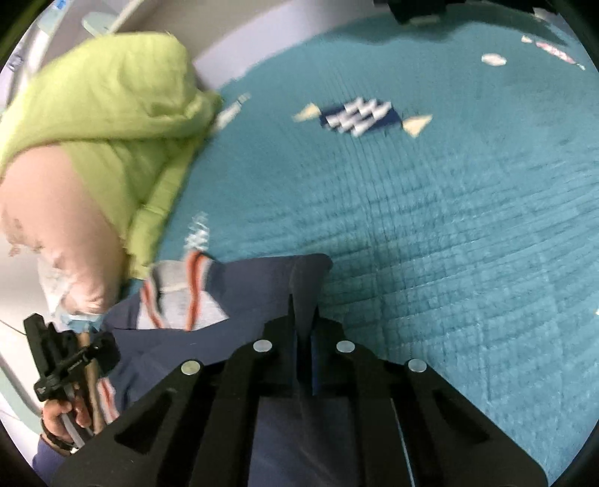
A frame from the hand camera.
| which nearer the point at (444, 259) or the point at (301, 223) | The point at (444, 259). |
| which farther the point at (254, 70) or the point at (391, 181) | The point at (254, 70). |
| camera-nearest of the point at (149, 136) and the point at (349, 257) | The point at (349, 257). |
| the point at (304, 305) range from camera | 10.2 centimetres. |
